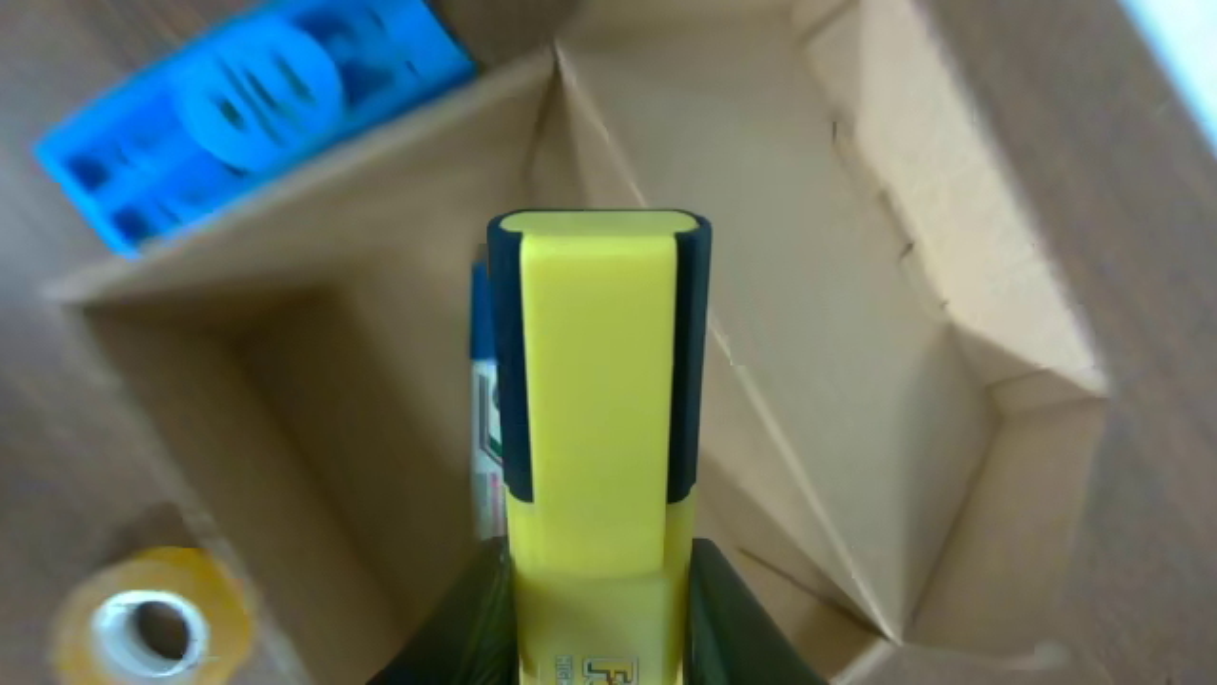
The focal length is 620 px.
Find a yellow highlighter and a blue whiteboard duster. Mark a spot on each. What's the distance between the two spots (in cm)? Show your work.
Yellow highlighter: at (598, 273), depth: about 6.7 cm
Blue whiteboard duster: at (314, 67), depth: about 22.5 cm
Difference across the image: about 14.0 cm
Depth difference = 22.5 - 6.7 = 15.8 cm
Straight-line distance = sqrt(difference across the image^2 + depth difference^2) = sqrt(14.0^2 + 15.8^2) = 21.1 cm
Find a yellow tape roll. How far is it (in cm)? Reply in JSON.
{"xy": [154, 626], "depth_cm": 22.6}
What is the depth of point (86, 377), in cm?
22.8
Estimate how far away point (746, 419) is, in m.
0.186
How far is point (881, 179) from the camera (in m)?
0.254
